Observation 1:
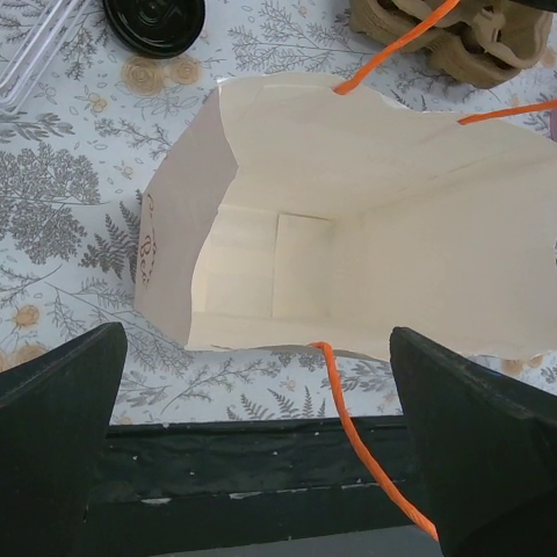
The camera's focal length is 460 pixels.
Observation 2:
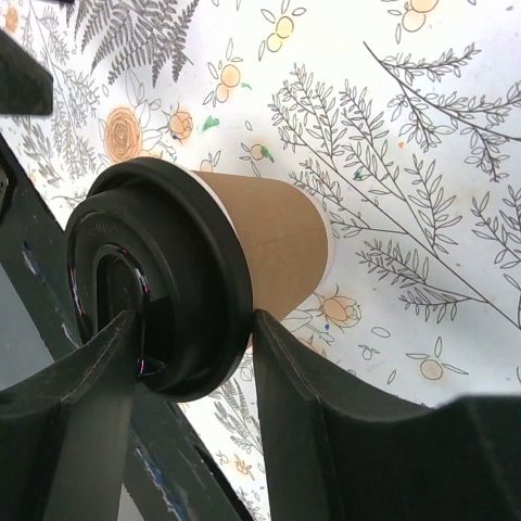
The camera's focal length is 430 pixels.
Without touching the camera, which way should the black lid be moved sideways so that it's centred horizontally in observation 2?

right

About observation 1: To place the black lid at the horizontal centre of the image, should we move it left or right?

right

